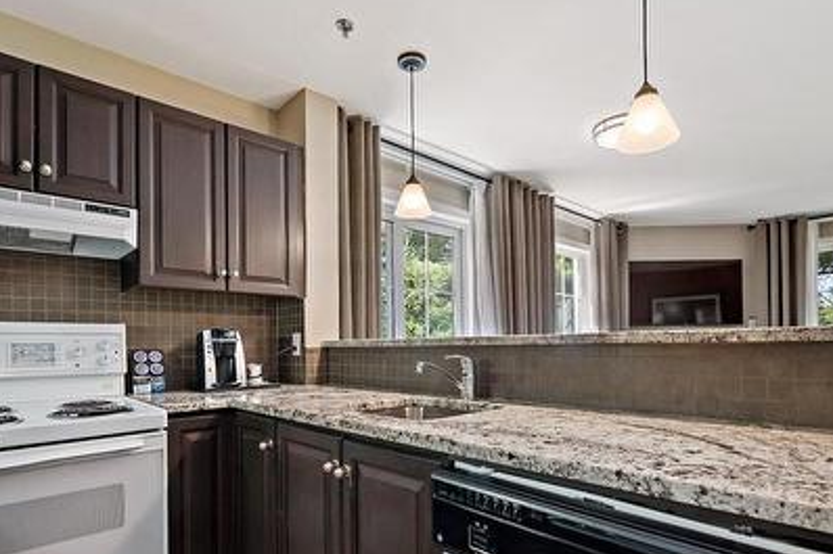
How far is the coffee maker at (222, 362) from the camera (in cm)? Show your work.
Edge pixels: (222, 327), (222, 388)
Actual size ≈ 29.3 cm
Size in pixels = 388 − 327 = 61 px
Focal length ≈ 500 px
Distance = focal length × actual size ÷ size in pixels = 500 × 29.3 ÷ 61 = 240.2 cm
